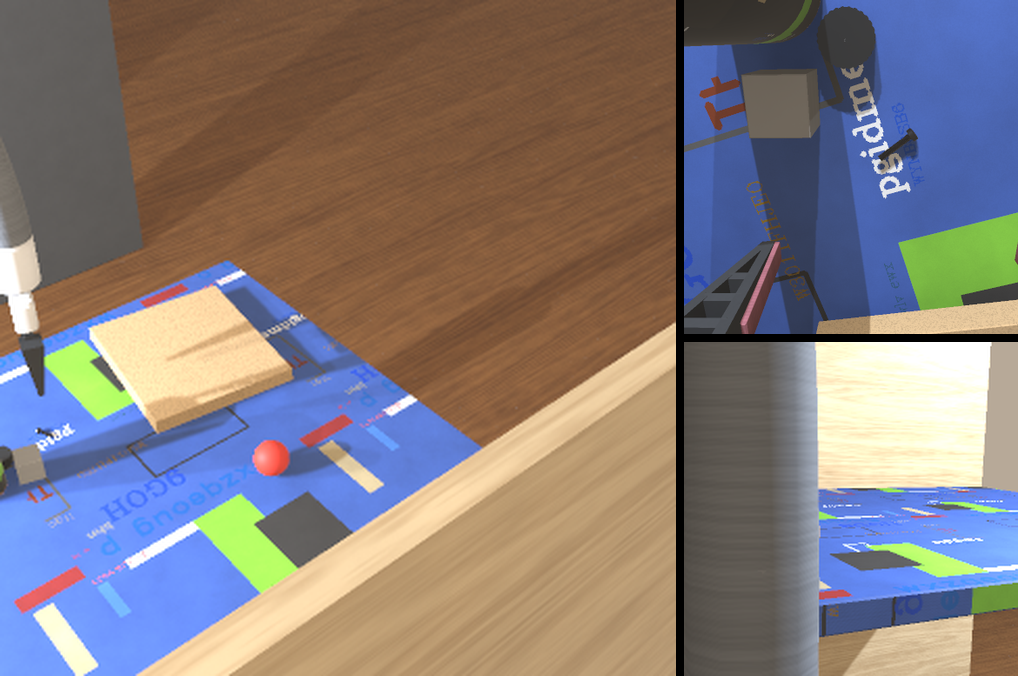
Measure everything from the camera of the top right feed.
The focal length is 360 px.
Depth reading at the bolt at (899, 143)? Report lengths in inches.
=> 7.8
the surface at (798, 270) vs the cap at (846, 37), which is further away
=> surface at (798, 270)
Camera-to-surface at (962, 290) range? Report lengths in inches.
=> 9.3
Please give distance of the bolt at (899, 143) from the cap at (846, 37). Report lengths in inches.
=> 2.5
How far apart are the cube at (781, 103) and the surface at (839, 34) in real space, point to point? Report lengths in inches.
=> 1.7
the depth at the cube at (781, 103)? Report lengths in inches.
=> 6.7
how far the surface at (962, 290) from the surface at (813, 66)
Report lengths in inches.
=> 6.8
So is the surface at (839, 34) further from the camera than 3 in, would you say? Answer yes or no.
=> yes
